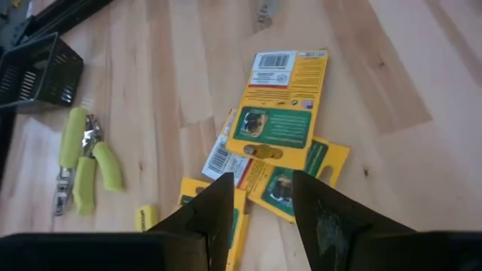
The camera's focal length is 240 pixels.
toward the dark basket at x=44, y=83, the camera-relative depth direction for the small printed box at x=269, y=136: farther
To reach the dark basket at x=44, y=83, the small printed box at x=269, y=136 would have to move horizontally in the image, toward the left.
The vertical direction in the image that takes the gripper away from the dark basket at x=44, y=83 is down.
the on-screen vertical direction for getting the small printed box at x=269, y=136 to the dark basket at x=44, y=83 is up
